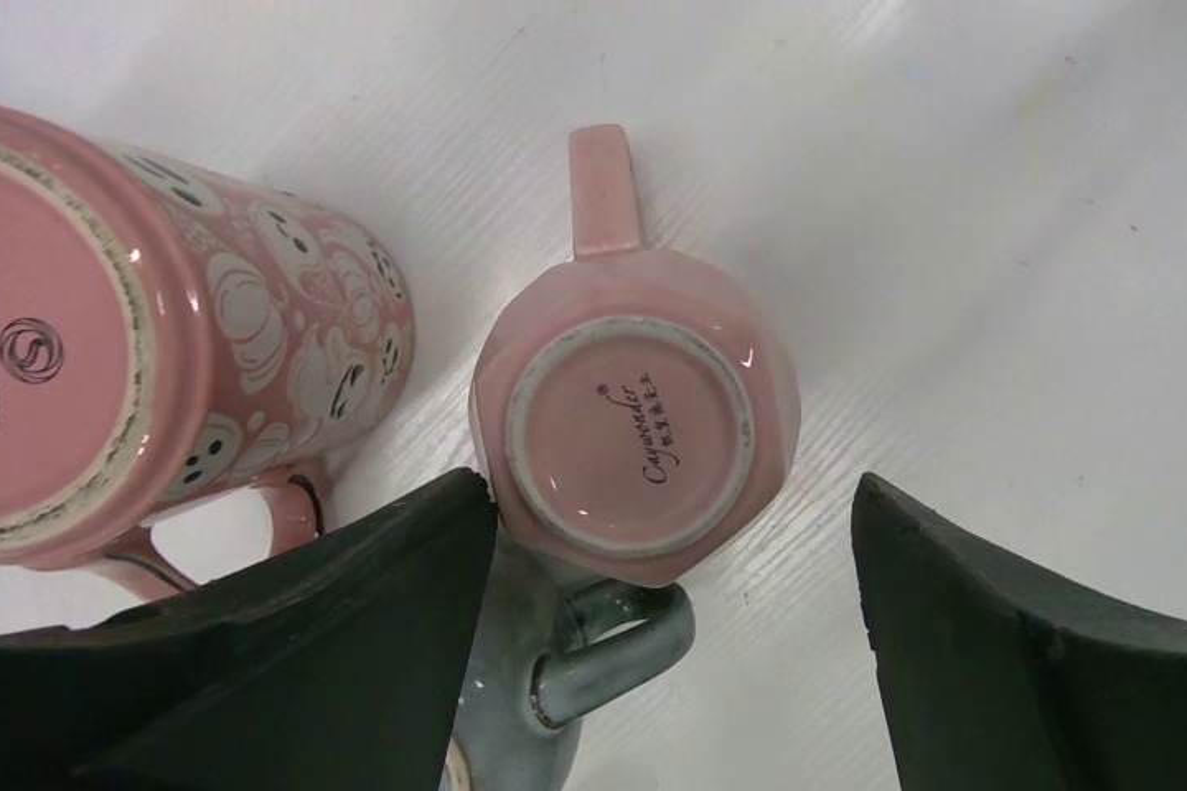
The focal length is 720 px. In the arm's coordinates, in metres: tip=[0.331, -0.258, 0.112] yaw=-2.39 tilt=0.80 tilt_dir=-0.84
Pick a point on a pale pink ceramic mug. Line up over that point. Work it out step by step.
Pale pink ceramic mug: at (200, 305)
Going straight down, the gripper lands at: (669, 482)
Offset right in the picture ≈ -0.087 m
Offset up in the picture ≈ 0.036 m
Picture right, in the arm's axes = (cos(yaw), sin(yaw)) = (cos(-2.39), sin(-2.39)) = (-0.731, -0.683)
Picture up, in the arm's axes = (-sin(yaw), cos(yaw)) = (0.683, -0.731)
Move = offset right × picture right + offset up × picture up = -0.087 × (-0.731, -0.683) + 0.036 × (0.683, -0.731) = (0.088, 0.033) m
New position = tip + move = (0.331, -0.258) + (0.088, 0.033) = (0.419, -0.225) m
Length of the move = √(0.088² + 0.033²) = 0.094 m
Already lined up (within 0.02 m)? 0.094 ≥ 0.02, so no
